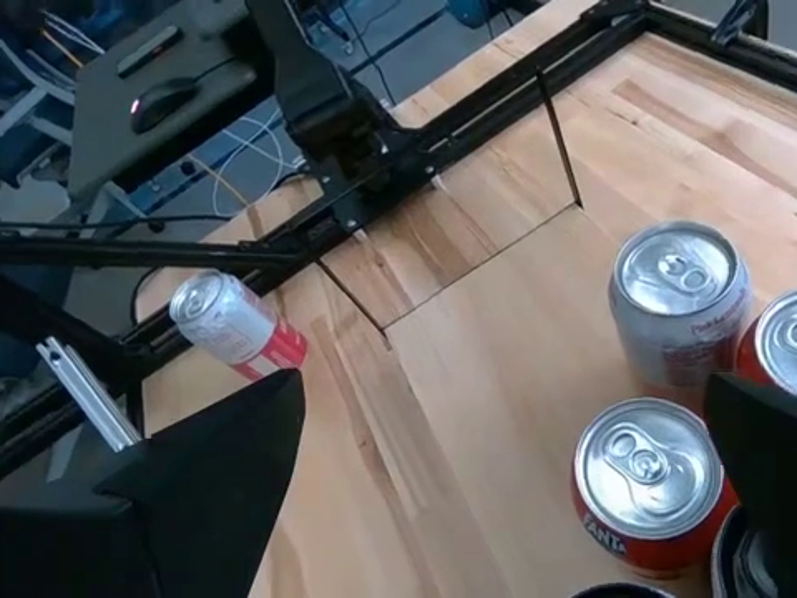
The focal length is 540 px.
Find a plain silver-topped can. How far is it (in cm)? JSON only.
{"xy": [679, 289], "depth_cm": 24.5}
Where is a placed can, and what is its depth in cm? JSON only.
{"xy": [226, 321], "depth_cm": 45.7}
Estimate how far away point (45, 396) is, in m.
0.661
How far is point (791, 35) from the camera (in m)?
1.804
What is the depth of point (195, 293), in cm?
46.1
